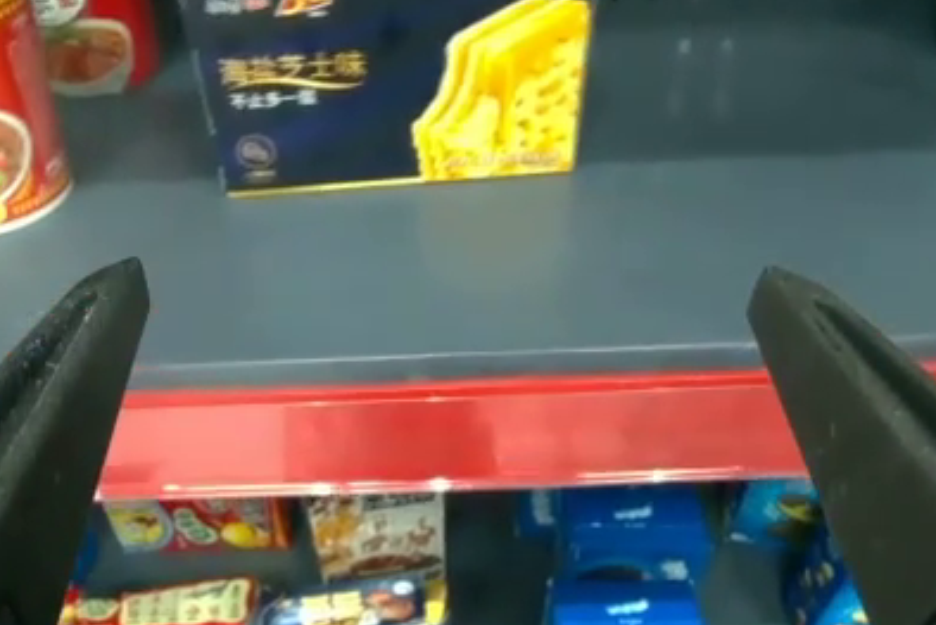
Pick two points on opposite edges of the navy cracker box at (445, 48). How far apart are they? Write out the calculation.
Actual span ≈ 14.8 cm
Edges: (197, 66), (588, 39)
Apparent span = √((588 − 197)² + (66 − 39)²) = 392 px
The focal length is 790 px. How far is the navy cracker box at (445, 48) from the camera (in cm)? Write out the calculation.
Depth = focal length × actual span ÷ apparent span = 790 × 14.8 ÷ 392 = 29.8 cm
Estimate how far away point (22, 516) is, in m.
0.082
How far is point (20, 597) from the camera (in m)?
0.082
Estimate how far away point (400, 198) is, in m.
0.328
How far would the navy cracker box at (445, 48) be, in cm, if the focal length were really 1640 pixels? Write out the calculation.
Depth = focal length × actual span ÷ apparent span = 1640 × 14.8 ÷ 392 = 61.9 cm
